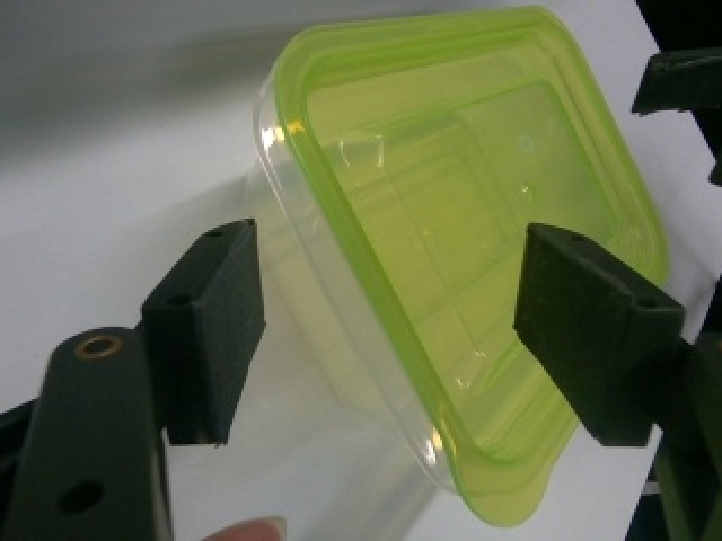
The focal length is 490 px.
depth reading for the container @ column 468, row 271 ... 193 millimetres.
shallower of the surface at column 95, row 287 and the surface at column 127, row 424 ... The surface at column 127, row 424.
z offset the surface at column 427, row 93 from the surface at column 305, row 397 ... 66 millimetres.
